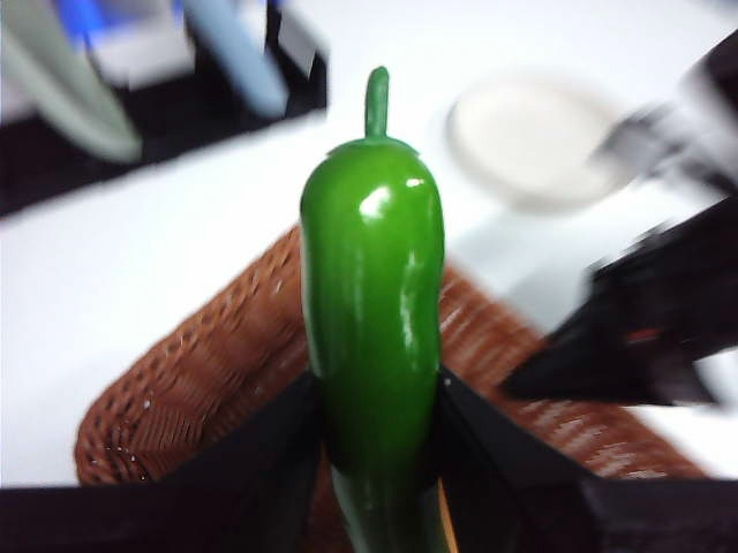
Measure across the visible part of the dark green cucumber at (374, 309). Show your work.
Actual size: about 2.7 cm
Opposite edges: (304, 311), (439, 309)
Apparent size = sqrt((439 - 304)^2 + (311 - 309)^2) = 135 px
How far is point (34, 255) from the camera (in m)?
0.460
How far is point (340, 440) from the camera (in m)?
0.109
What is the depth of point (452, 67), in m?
0.680
